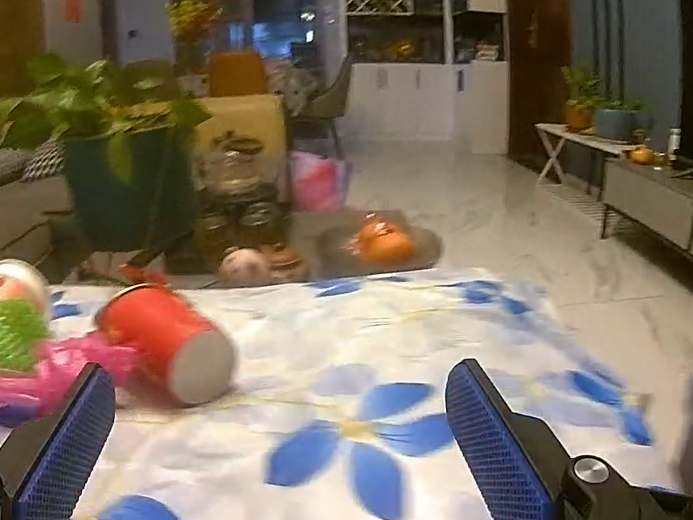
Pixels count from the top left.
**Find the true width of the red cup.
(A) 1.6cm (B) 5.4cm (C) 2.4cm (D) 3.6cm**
B

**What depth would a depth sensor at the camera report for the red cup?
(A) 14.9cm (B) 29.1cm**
B

